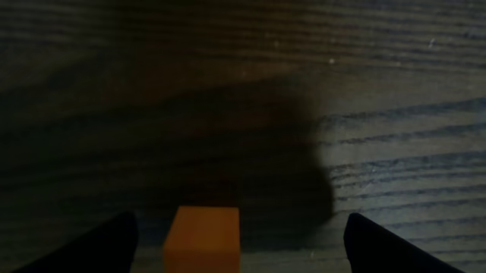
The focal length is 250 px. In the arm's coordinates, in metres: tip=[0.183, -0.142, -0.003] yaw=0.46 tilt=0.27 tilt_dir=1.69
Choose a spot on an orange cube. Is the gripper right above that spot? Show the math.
Orange cube: at (203, 239)
Where the gripper would land: (238, 228)
Error right in the picture ~ -0.013 m
Error up in the picture ~ 0.004 m
Picture right, in the arm's axes = (cos(yaw), sin(yaw)) = (cos(0.46), sin(0.46)) = (0.896, 0.444)
Picture up, in the arm's axes = (-sin(yaw), cos(yaw)) = (-0.444, 0.896)
Move = error right * picture right + error up * picture up = -0.013 * (0.896, 0.444) + 0.004 * (-0.444, 0.896) = (-0.013, -0.002) m
Goal = tip + move = (0.183, -0.142) + (-0.013, -0.002) = (0.170, -0.144) m
Distance to move = sqrt((-0.013)**2 + (-0.002)**2) = 0.013 m
Lined up (within 0.02 m)? 0.013 < 0.02, so yes
